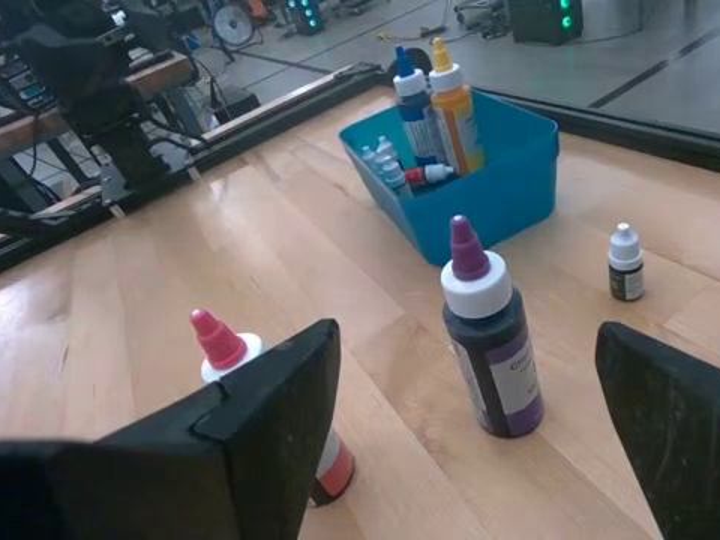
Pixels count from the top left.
Suppose the wrist-camera picture is spun 180 degrees. Of the orange-bodied bottle at (x=450, y=92) or the purple-tipped bottle at (x=488, y=338), which ends up closer to the image's bottom? The orange-bodied bottle
Which way should the camera pan to push the purple-tipped bottle at (x=488, y=338) further from the centre of the view, right or left? Left
If the picture were mirrored top-to-bottom, would the orange-bodied bottle at (x=450, y=92) then sit nearer the top edge than the purple-tipped bottle at (x=488, y=338)? No
